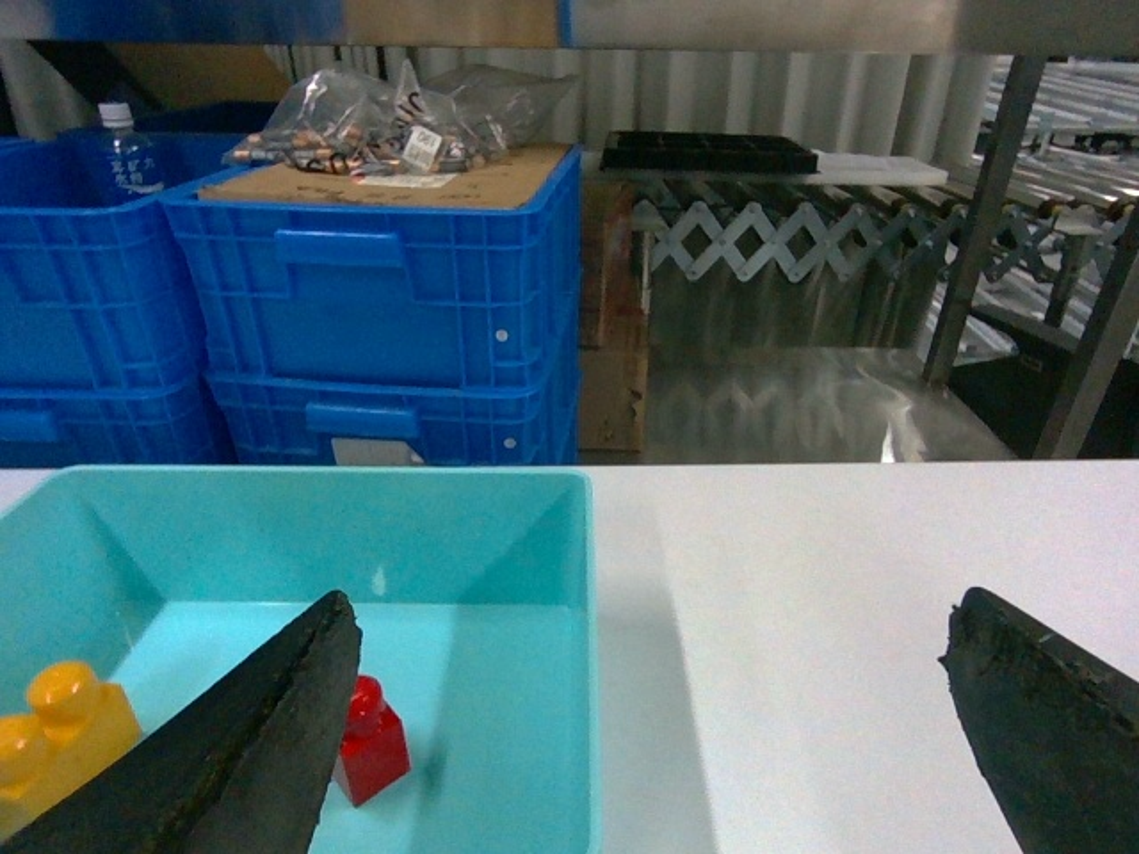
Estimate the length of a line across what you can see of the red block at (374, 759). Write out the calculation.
Actual size ≈ 5.0 cm
Edges: (365, 802), (387, 701)
Apparent size = sqrt((387 - 365)^2 + (802 - 701)^2) = 103 px
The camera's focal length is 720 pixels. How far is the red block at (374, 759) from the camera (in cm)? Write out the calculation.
Depth = focal length * actual size / apparent size = 720 * 5.0 / 103 = 35.0 cm
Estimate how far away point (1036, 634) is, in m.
0.09
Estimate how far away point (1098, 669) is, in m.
0.08
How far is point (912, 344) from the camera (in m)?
2.24
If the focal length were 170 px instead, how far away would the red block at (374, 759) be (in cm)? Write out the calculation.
Depth = focal length * actual size / apparent size = 170 * 5.0 / 103 = 8.3 cm
